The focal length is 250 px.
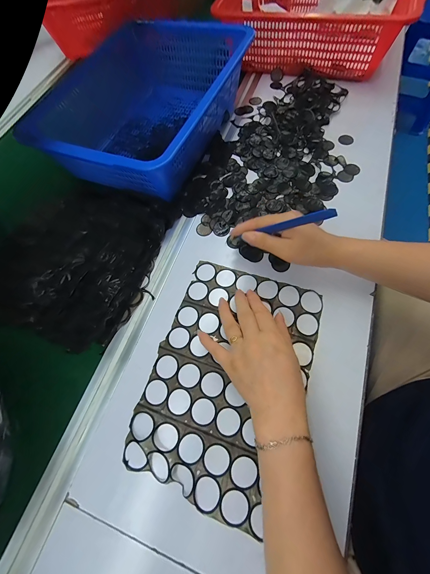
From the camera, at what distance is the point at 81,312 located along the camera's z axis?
390 mm

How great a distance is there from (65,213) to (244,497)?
1.693ft

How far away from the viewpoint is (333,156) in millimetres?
466

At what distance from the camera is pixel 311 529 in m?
0.210

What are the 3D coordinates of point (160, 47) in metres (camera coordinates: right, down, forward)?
(-0.120, -0.523, 0.538)

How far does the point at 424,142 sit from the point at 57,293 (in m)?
1.965

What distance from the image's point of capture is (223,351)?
308 millimetres

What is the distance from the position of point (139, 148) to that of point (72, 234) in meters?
0.240

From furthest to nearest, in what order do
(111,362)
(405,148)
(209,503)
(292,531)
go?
(405,148) > (111,362) > (209,503) > (292,531)

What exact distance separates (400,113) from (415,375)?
5.643 feet

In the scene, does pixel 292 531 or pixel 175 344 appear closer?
pixel 292 531

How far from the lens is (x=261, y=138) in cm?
49.6

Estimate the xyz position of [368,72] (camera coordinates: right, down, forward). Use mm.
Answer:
(321, -450, 513)

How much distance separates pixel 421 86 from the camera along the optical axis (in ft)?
4.730

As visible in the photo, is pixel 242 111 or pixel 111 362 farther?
pixel 242 111

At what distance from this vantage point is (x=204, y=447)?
0.992 feet

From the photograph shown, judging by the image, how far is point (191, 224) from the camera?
17.09 inches

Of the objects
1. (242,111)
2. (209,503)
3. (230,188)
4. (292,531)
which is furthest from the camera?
(242,111)

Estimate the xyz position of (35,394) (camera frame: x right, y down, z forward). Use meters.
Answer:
(-0.284, 0.169, 0.401)

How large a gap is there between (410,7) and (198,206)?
20.27 inches

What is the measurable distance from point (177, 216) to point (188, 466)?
0.368 meters

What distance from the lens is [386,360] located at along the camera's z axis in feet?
1.398

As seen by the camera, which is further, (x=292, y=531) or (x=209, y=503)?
(x=209, y=503)
